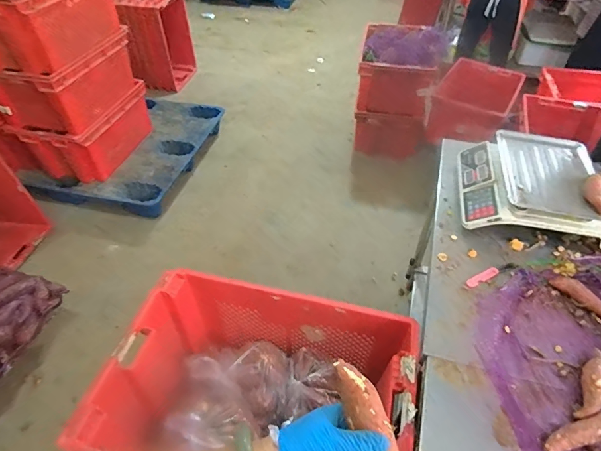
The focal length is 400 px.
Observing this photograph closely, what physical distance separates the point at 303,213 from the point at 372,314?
4.277ft

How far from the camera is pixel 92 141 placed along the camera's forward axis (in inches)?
78.78

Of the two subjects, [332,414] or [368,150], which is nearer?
[332,414]

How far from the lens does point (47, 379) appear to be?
4.942 feet

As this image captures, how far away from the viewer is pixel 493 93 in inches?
86.25

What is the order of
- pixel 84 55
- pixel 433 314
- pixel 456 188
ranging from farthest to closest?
1. pixel 84 55
2. pixel 456 188
3. pixel 433 314

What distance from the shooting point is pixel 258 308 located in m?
0.974

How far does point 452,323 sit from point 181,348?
627 mm

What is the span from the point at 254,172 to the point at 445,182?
4.732ft

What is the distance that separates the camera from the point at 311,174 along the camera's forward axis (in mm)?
2398

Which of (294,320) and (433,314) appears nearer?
(433,314)

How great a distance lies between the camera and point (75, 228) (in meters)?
1.987

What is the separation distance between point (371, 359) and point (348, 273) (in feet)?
2.995

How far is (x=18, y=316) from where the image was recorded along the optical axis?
4.585ft

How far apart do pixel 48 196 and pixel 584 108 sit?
289.4 cm

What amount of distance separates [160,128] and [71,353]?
4.448 feet

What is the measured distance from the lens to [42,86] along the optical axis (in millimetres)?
1921

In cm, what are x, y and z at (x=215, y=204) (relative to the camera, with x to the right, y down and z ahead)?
(-45.9, -11.3, 215.0)

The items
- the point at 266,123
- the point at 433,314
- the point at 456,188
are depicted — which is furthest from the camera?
the point at 266,123

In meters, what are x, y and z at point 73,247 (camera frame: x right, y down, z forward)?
(-1.073, 0.101, 1.916)

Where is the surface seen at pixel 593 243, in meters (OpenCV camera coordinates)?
(0.699, 0.043, 0.920)

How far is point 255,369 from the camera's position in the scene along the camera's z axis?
93.0 cm

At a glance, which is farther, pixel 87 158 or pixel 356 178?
pixel 356 178
